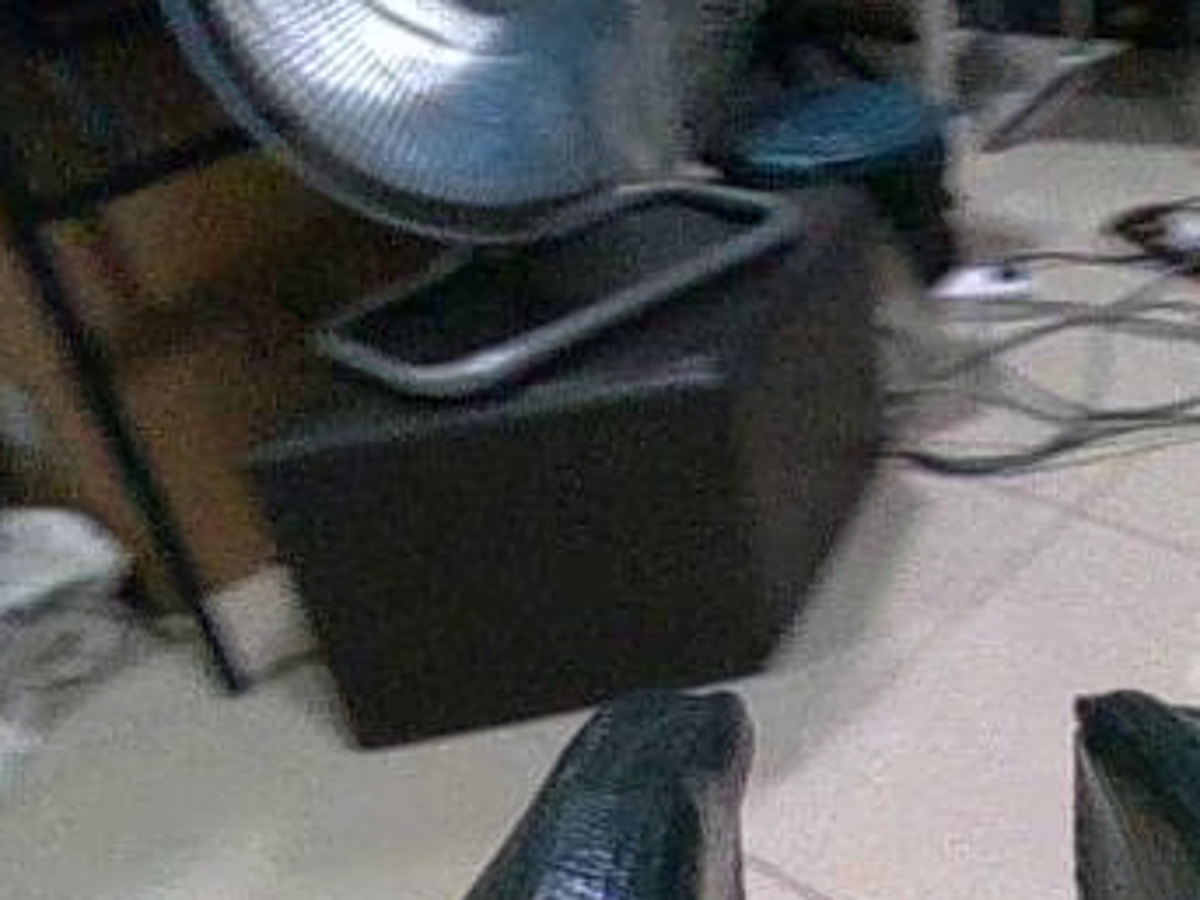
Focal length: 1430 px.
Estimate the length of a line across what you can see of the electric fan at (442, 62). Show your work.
Physical size ≈ 39.6 cm
Opposite edges: (218, 94), (755, 19)
Size in pixels = √((755 - 218)² + (94 - 19)²) = 542 px
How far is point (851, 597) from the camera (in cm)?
122.7
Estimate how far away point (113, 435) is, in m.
1.066
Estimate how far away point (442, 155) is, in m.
0.964
